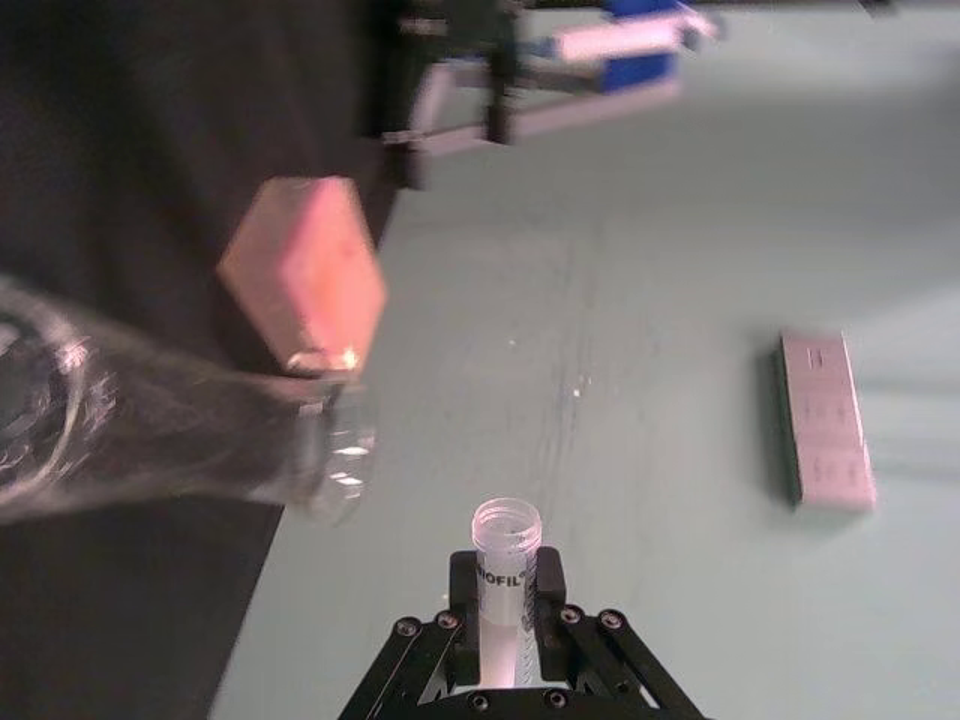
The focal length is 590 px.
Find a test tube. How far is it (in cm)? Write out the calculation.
Pixel: (507, 528)
Opposite edges: (479, 593), (533, 593)
Span in the image = 533 − 479 = 54 px
True span ≈ 1.4 cm
Depth = focal length × true span ÷ span in the image = 590 × 1.4 ÷ 54 = 15.3 cm
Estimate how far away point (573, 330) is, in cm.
92.0
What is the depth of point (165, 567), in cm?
31.8
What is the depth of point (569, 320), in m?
0.93
